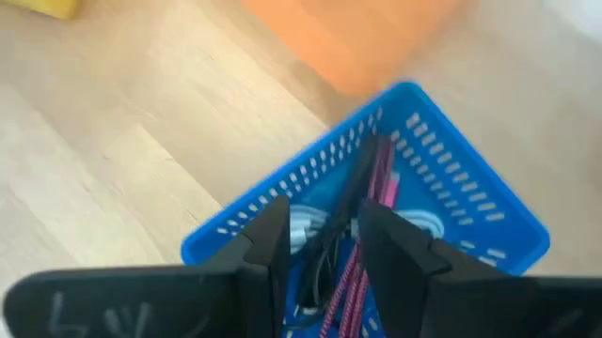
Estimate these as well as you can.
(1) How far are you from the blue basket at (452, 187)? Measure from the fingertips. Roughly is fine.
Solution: Something like 11cm.
